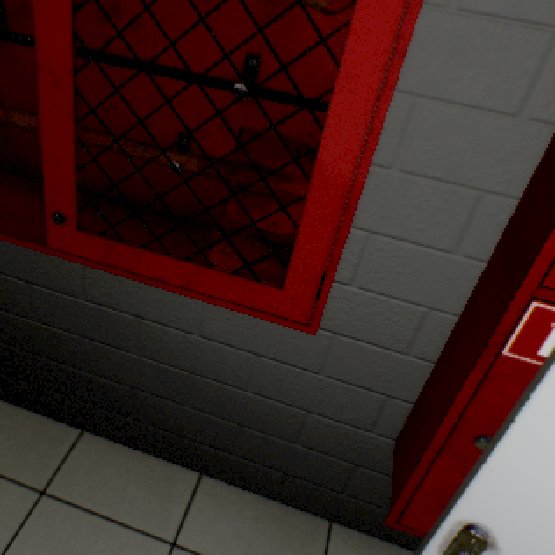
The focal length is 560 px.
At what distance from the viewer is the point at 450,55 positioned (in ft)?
3.88

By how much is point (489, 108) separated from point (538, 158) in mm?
152

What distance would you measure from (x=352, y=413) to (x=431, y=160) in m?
0.82

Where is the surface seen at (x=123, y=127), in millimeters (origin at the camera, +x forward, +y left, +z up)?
(1389, 395, 379)

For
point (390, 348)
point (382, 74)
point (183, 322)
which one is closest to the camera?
point (382, 74)

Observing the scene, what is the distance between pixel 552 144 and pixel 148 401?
1.43 meters

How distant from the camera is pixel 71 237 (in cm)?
124

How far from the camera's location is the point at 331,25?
1180 millimetres

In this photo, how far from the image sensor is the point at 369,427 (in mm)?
1777

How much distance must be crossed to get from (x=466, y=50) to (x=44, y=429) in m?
1.89

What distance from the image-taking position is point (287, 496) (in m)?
2.05

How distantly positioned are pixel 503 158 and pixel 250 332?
801 mm

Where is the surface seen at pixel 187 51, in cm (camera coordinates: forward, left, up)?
(126, 21, 51)

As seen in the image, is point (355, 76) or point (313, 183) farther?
point (313, 183)

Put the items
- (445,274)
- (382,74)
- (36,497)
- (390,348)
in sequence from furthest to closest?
(36,497)
(390,348)
(445,274)
(382,74)

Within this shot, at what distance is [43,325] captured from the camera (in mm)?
1863

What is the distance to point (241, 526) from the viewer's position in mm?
1972

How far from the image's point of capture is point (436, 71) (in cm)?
120

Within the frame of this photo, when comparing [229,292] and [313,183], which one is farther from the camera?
[229,292]

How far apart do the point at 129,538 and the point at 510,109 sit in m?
1.68

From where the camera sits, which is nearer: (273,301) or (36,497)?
(273,301)

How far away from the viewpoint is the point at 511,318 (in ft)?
3.74

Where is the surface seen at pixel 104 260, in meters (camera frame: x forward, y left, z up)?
(1.25, 0.40, 0.04)
